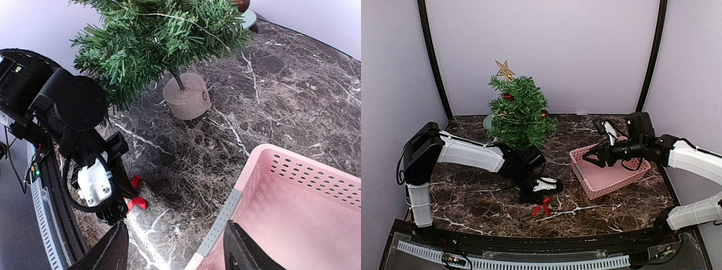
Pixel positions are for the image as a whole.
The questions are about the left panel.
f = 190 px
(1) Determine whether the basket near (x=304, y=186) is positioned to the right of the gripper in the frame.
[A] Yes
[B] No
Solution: [A]
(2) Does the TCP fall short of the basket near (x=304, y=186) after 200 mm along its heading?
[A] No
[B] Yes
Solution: [A]
